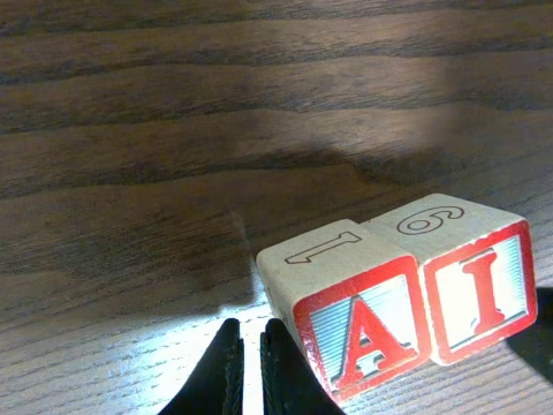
From the camera, how far is the spot at (122, 255)? (Unit: centimeters) Digits only.
9.2

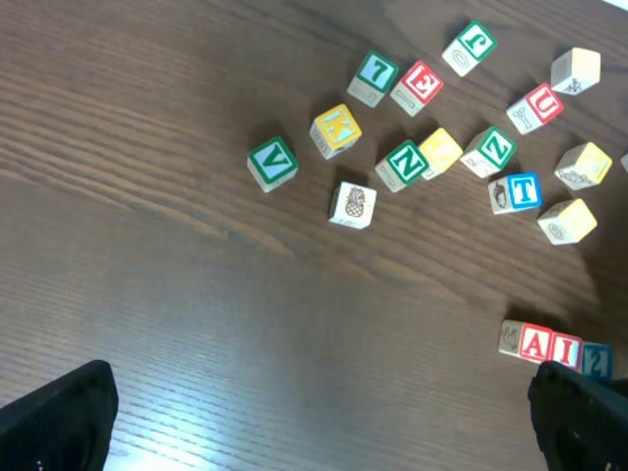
From the camera, how far is the spot at (13, 158)? (Unit: centimeters) Digits only.
33.4

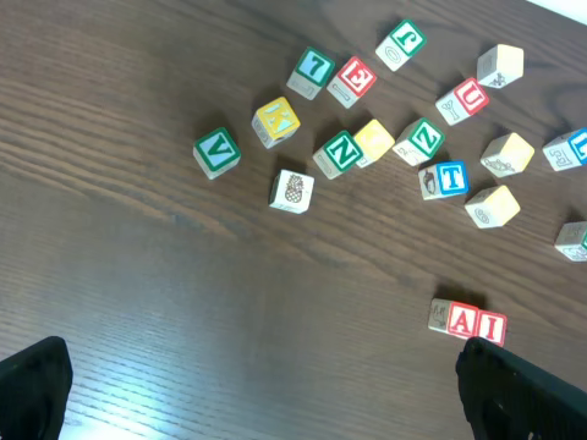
From the camera, how far is the spot at (366, 411)? (Unit: centimeters) Digits only.
37.4

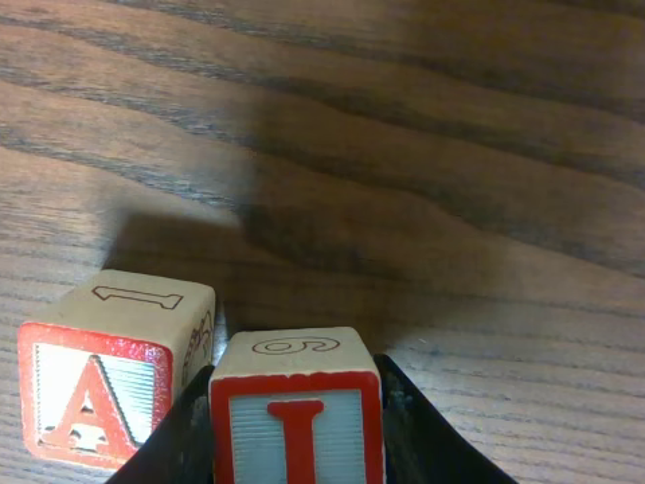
From the camera, how far is the spot at (402, 397)? (Unit: centimeters) Digits only.
7.5

